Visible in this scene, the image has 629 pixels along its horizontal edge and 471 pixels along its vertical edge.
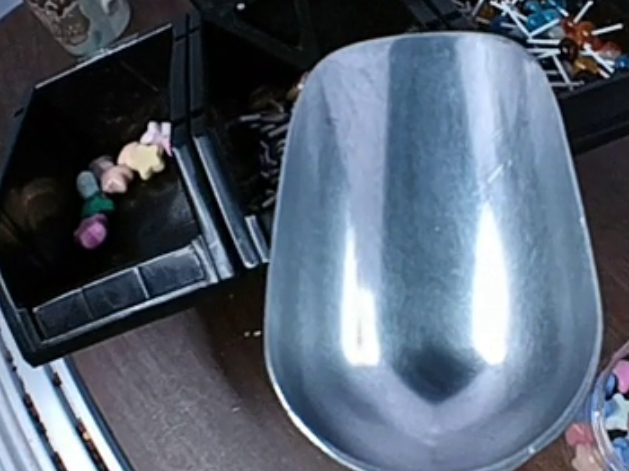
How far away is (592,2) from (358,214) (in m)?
0.283

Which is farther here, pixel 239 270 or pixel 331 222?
pixel 239 270

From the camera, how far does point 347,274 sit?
0.121m

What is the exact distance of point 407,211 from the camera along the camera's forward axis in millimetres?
127

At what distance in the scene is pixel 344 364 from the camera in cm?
11.3

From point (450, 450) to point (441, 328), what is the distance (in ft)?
0.091

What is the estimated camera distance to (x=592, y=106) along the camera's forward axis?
25.0 centimetres

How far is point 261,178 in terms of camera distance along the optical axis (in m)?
0.330

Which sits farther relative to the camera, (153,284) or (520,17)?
(520,17)

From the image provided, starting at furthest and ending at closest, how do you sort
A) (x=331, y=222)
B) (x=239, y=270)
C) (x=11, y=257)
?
1. (x=11, y=257)
2. (x=239, y=270)
3. (x=331, y=222)

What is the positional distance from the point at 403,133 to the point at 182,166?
0.481 ft

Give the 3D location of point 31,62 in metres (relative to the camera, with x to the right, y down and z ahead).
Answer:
(-0.287, -0.163, 0.549)

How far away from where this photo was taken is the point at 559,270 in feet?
0.346

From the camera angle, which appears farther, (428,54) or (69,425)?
(69,425)

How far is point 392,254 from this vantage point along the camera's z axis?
12.4 centimetres

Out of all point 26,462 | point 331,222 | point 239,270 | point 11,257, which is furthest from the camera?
point 26,462

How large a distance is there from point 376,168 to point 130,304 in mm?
170

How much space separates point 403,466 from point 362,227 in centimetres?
5.1

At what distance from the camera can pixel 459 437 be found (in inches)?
3.88

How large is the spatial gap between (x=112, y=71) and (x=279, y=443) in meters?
0.249

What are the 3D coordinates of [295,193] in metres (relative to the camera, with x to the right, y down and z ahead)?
(-0.004, -0.008, 0.121)

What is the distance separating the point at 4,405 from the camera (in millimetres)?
410

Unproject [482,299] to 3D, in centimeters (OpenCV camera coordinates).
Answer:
(3.3, 1.3, 11.6)
